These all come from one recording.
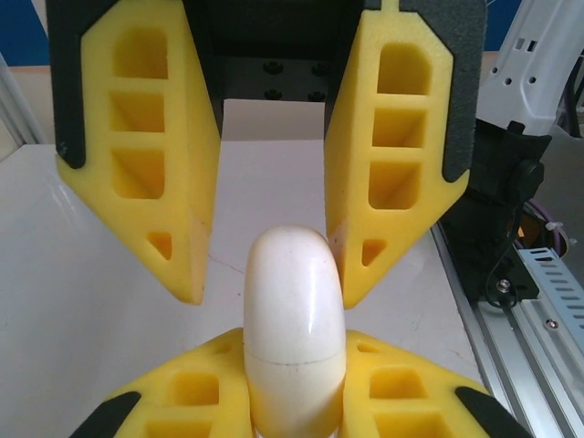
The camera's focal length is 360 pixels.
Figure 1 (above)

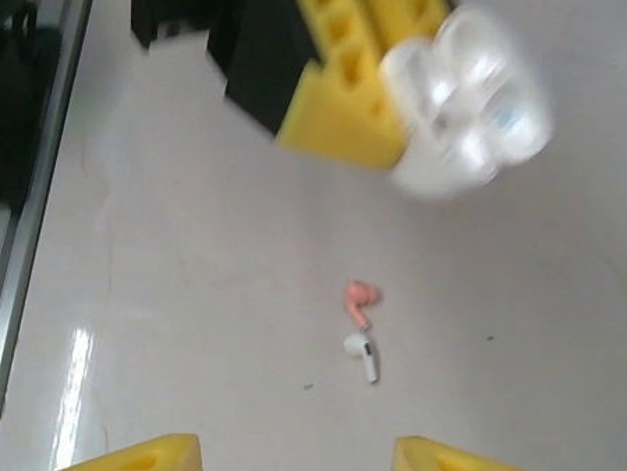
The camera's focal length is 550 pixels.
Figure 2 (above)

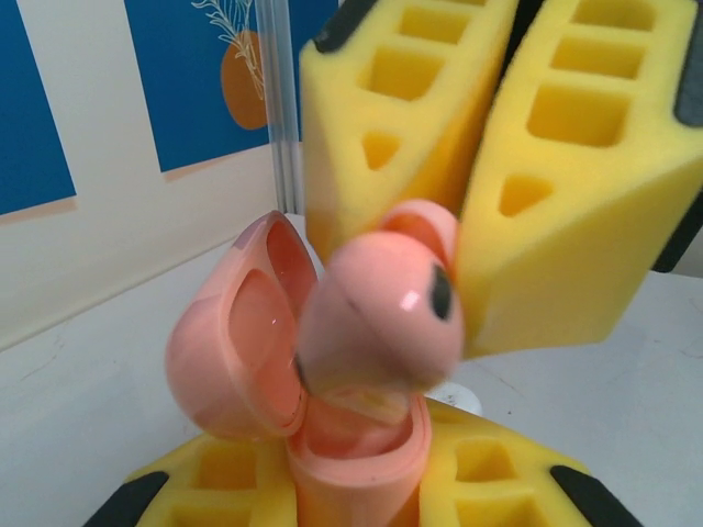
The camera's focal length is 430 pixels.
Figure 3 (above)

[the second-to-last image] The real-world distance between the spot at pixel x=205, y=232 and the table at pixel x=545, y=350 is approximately 24.4 centimeters.
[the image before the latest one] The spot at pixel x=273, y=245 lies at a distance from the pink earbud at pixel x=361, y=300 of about 7.5 centimeters.
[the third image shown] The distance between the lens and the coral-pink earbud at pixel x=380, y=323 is 4.0 centimeters.
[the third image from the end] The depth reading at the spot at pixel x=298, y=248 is 7.0 centimeters.
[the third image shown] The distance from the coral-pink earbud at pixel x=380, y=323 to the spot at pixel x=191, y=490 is 4.7 centimeters.
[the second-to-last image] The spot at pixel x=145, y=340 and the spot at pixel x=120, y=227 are 9.2 centimeters apart.
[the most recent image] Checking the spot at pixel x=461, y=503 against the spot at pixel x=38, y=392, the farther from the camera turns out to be the spot at pixel x=38, y=392.
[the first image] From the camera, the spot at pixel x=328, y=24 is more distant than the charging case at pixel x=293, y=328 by 3.8 centimeters.
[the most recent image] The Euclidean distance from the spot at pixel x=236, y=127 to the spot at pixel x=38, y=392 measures 49.8 centimeters.
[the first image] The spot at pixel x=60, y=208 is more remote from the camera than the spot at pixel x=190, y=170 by 44.3 centimeters.
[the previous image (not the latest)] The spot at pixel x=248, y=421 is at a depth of 32.2 centimeters.
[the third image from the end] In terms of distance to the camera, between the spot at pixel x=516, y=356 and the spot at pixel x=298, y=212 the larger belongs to the spot at pixel x=298, y=212.
